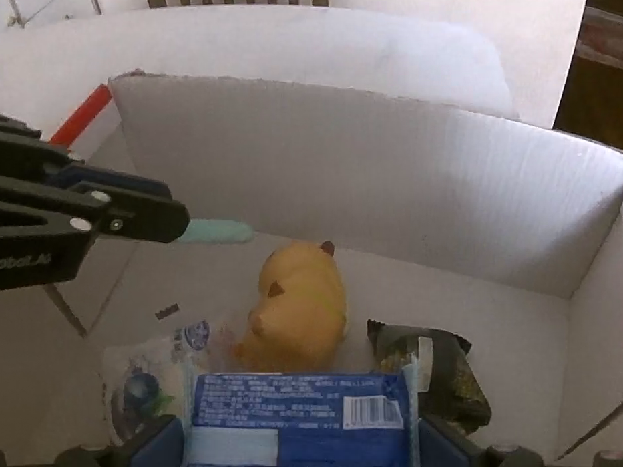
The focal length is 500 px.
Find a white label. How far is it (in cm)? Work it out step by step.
Pixel: (358, 410)
Endpoints: (343, 412), (400, 412)
Apparent size = 400 - 343 = 57 px
Actual size ≈ 1.7 cm
Depth = focal length × actual size / apparent size = 500 × 1.7 / 57 = 14.9 cm
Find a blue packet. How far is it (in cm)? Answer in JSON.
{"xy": [258, 431], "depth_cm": 14.2}
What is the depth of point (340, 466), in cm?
13.5
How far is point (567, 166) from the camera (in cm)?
19.9
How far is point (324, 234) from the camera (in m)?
0.30
